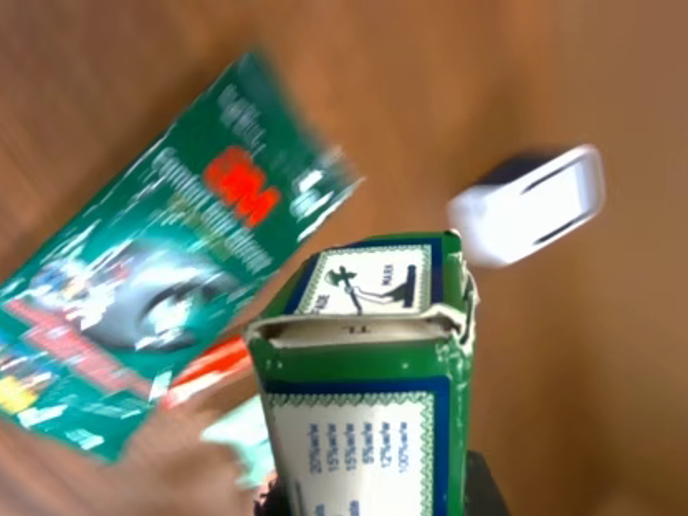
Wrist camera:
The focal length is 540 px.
- Planning a pinch grasp: is the dark green packet at (66,349) narrower than the 20 centimeters finger gap?
- Yes.
- Looking at this photo, what's the depth of the dark green packet at (66,349)? Use cm.
- 34.2 centimeters.
- Need to know how long the dark green packet at (66,349) is before moving on. Use cm.
- 27.9 centimeters.
